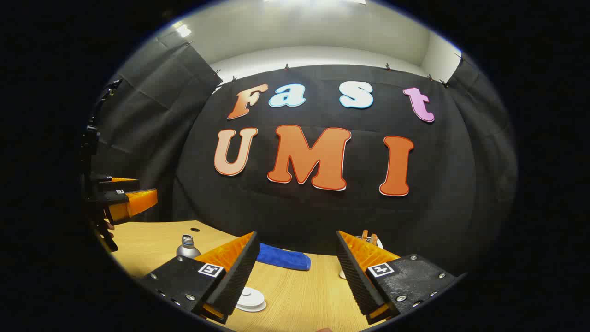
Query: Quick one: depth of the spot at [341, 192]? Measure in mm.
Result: 604
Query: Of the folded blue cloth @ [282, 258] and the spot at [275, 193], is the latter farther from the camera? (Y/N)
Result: Y
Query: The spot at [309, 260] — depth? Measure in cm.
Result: 52.9
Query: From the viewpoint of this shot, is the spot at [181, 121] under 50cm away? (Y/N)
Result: N
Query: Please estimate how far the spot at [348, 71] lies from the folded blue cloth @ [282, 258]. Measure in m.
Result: 1.310
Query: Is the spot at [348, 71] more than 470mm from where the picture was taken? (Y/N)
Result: Y
